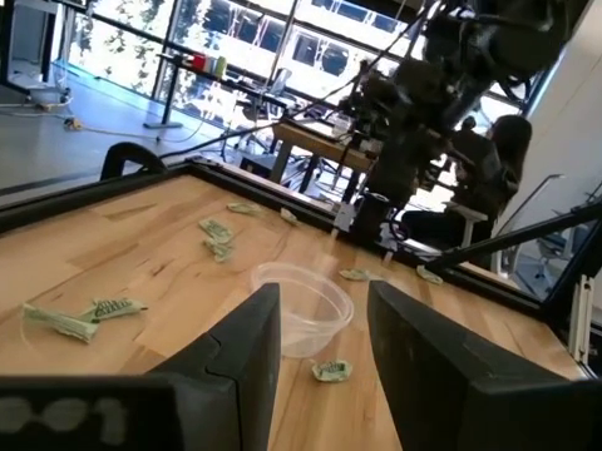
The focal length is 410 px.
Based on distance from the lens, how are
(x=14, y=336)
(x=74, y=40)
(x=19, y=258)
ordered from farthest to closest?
(x=74, y=40), (x=19, y=258), (x=14, y=336)

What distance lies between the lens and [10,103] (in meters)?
3.683

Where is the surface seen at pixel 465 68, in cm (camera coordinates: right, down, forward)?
(17.7, -16.9, 44.0)

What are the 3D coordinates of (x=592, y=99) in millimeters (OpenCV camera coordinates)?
(2526, -1093, 3561)

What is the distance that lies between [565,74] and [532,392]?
4.409 m

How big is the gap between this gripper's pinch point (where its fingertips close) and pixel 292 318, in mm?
249

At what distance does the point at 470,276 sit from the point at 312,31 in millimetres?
3708

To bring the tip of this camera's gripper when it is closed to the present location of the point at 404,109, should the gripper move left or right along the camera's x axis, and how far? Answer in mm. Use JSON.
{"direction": "right", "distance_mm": 111}

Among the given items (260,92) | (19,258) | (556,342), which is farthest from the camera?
(260,92)

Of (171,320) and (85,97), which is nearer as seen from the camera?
(171,320)

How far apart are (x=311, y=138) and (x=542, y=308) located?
1406mm

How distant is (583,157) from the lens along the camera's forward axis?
3674 mm

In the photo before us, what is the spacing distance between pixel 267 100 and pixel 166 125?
3.863ft

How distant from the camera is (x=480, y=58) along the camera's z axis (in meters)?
0.419

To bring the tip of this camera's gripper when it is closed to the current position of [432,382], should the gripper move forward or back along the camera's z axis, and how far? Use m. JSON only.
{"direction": "back", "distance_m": 0.039}

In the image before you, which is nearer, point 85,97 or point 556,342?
point 556,342

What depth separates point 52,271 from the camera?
1.213 ft

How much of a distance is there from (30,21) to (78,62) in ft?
1.871

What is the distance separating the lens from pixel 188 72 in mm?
4250

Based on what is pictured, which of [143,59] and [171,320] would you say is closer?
[171,320]

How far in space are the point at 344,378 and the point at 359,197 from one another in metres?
0.431

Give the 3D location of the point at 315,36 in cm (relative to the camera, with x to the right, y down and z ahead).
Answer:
(13.5, -182.0, 393.0)

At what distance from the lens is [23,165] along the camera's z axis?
2652mm

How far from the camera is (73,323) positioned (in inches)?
12.12

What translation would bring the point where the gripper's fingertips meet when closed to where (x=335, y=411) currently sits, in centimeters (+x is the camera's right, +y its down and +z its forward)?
(2.1, 13.7, 23.2)

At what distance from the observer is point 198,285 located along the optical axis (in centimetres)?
44.3

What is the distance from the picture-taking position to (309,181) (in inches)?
133.47
